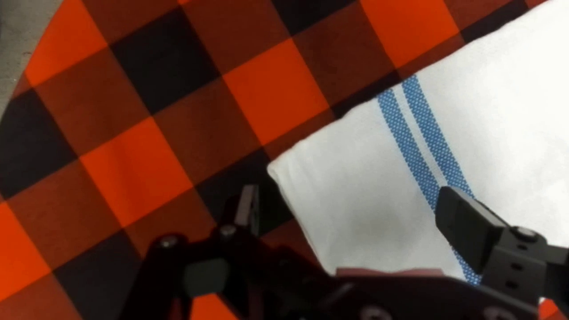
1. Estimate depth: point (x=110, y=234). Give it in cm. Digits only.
16.7
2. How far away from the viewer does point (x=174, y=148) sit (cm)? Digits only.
16.7
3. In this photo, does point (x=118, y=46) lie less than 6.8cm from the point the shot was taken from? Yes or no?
No.
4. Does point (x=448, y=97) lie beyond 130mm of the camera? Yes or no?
Yes.
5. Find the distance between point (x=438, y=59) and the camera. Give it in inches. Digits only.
6.9
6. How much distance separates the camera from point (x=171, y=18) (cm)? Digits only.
16.3
